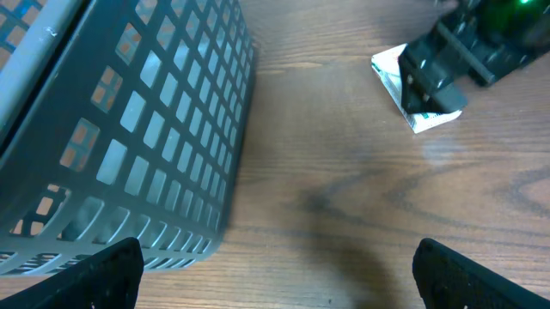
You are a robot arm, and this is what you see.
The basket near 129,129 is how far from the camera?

about 174 millimetres

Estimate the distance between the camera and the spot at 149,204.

about 193 millimetres

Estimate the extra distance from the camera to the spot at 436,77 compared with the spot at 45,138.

about 100 millimetres

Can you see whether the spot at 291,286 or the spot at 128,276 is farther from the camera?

the spot at 291,286

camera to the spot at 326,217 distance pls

about 324 millimetres

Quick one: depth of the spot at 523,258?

about 258 millimetres

